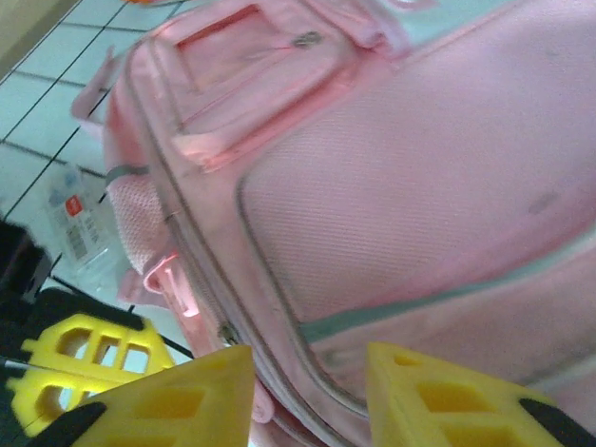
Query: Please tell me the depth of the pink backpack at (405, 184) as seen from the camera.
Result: 6.5 in
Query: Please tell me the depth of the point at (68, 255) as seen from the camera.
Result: 12.1 in
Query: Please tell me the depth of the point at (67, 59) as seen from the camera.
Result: 19.3 in
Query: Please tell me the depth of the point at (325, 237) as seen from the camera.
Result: 6.6 in
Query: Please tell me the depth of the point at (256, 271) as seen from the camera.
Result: 6.8 in
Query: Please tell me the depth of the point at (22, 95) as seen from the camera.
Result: 18.7 in
